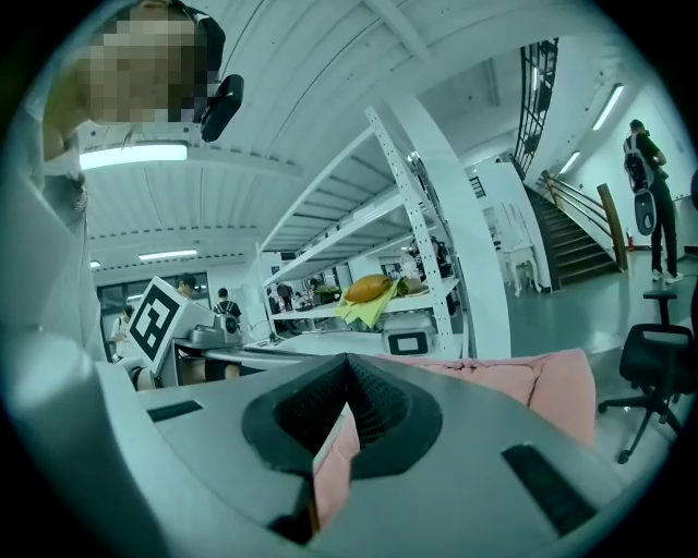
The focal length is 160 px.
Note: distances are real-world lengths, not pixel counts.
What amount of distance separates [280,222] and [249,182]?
128.5cm

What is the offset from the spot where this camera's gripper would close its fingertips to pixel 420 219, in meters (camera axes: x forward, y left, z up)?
(0.482, -0.287, 0.263)

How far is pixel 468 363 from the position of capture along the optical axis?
364 millimetres

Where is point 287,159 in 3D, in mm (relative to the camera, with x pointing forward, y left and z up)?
(1809, 789, 1483)

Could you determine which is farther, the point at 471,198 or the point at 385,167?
the point at 385,167

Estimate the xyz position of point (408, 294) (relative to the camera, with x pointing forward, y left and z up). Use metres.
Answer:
(0.728, -0.279, -0.098)

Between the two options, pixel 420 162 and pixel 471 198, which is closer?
pixel 471 198

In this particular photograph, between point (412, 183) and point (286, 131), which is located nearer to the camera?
point (412, 183)

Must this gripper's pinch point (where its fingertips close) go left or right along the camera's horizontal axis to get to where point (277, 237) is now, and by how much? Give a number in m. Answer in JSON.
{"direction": "left", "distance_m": 0.761}

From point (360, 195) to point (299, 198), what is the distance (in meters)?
0.512

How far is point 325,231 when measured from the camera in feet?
6.311

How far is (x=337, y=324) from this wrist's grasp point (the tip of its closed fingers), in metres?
2.196

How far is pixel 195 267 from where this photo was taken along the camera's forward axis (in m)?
3.084

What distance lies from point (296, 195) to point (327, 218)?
1486 mm

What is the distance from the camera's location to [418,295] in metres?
0.666

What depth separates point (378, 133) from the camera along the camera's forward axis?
63.9cm

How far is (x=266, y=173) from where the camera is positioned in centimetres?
169.4

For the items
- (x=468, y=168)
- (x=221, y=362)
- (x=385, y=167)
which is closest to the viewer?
(x=221, y=362)

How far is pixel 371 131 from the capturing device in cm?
67.1

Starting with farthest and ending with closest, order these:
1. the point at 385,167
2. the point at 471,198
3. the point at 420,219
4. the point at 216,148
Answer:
the point at 216,148 > the point at 385,167 > the point at 471,198 > the point at 420,219

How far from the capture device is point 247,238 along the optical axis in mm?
3284

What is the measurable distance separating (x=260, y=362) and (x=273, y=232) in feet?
5.656

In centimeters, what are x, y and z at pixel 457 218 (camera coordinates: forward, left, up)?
(85.0, -65.5, 33.1)

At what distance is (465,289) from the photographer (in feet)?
3.122

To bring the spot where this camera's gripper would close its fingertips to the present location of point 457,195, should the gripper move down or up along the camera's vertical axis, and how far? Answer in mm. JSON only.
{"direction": "up", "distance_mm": 523}

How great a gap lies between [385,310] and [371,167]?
904 mm

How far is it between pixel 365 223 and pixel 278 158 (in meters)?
1.821
